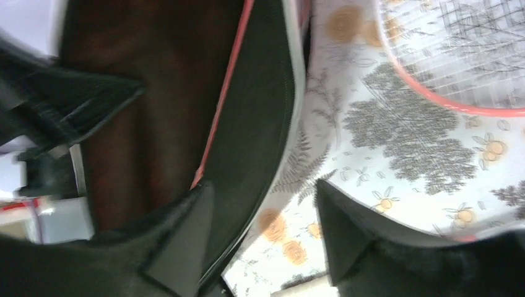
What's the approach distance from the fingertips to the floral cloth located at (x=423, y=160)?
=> about 0.06 m
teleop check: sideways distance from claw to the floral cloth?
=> right: 0.14 m
